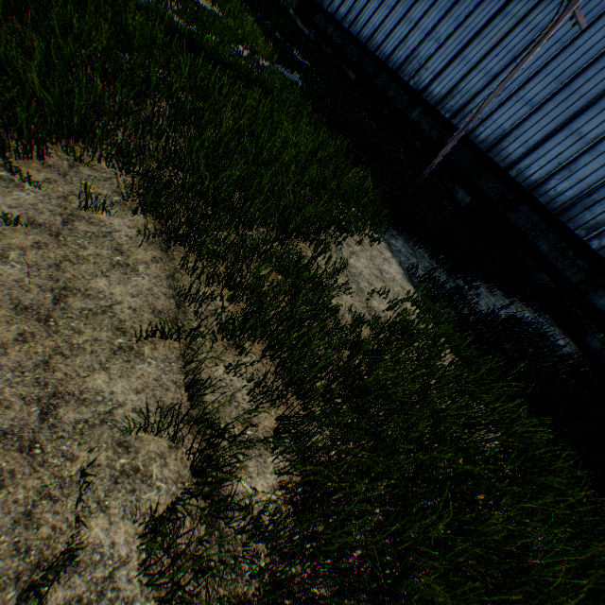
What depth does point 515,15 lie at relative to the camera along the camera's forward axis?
14.1 meters

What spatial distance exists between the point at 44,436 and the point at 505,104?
61.6ft

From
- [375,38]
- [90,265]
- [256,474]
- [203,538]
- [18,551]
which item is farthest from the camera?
[375,38]

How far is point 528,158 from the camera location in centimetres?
1267

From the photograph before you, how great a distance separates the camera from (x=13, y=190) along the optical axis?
3.04 meters

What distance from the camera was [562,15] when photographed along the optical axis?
7793 millimetres

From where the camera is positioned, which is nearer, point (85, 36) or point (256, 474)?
point (256, 474)

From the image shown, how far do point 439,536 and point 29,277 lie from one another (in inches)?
167

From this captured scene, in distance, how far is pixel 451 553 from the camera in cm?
260

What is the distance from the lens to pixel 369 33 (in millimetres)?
20375

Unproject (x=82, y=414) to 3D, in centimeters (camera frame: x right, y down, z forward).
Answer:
(-162, 83, 223)

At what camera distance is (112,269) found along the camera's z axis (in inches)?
121

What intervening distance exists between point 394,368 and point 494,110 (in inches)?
615

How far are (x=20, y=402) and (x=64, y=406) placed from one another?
0.25 metres

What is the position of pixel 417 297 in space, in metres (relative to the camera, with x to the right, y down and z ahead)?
(2.22, -0.10, 5.86)

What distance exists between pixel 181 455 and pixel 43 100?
4.30 meters

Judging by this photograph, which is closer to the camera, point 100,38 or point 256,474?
point 256,474

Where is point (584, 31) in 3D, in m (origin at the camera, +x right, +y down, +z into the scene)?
(11.35, -10.90, 12.17)

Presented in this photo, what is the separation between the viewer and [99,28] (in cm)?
548

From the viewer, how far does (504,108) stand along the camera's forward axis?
13.7 m

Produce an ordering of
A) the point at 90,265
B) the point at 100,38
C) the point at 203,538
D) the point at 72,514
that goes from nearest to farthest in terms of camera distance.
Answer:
the point at 72,514 → the point at 203,538 → the point at 90,265 → the point at 100,38

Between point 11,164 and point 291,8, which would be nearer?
point 11,164

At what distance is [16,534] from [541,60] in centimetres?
2023
